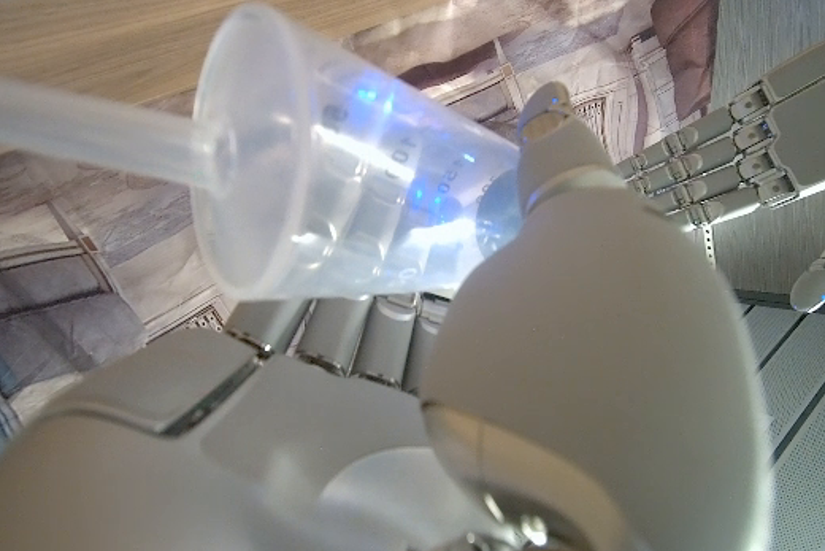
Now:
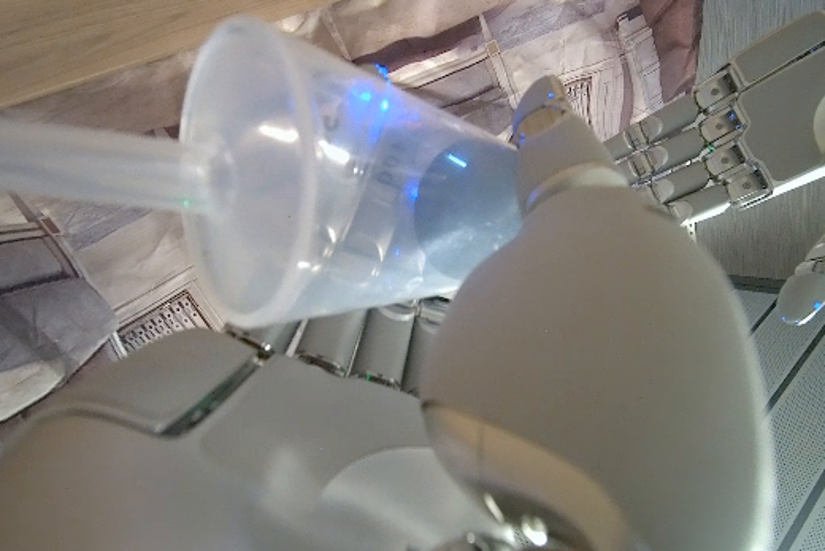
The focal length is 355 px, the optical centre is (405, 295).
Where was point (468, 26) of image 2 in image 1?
[484, 50]
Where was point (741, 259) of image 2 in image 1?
[763, 274]
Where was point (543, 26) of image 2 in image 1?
[557, 49]
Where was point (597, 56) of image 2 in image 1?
[610, 77]
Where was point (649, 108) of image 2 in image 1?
[664, 126]
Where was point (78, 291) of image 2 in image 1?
[112, 305]
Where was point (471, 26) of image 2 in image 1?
[487, 50]
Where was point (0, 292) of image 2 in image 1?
[42, 307]
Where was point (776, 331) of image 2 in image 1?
[800, 350]
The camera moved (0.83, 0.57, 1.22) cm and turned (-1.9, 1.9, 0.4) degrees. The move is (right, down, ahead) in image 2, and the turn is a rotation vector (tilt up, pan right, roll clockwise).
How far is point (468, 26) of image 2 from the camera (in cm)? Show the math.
Match in image 1: (484, 50)
Lens distortion: small, but non-square pixels can throw off triangulation
Estimated depth ≈ 69.1 cm
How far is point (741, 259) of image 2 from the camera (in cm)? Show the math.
Match in image 1: (763, 274)
Lens distortion: small
Without the rotation = (763, 274) rotated by (1.9, -1.9, -0.4) degrees = (741, 261)
Parallax in y = 261 − 259 = 2 px, too small to triangulate
Estimated depth ≈ 196.3 cm
